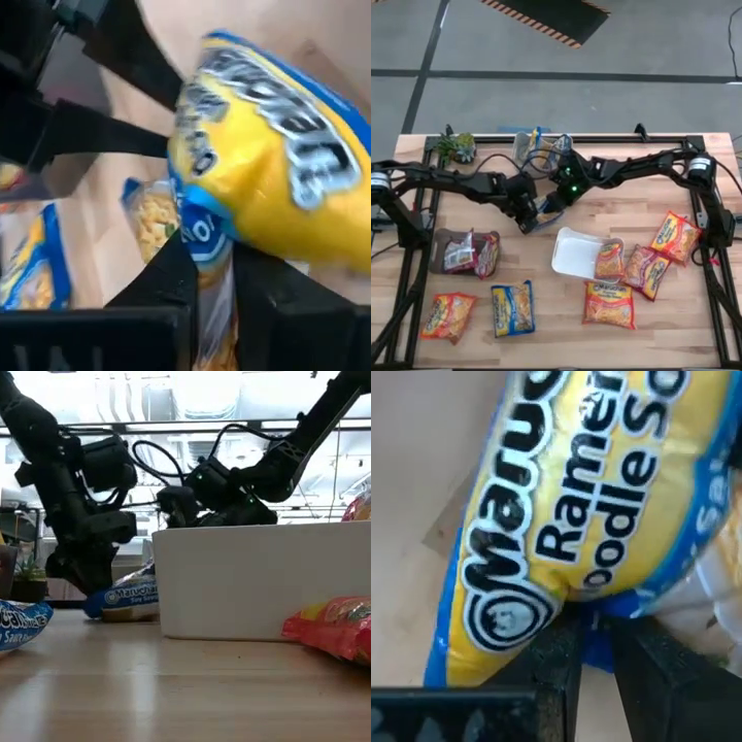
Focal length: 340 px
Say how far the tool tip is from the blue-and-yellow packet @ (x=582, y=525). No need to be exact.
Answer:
50 mm.
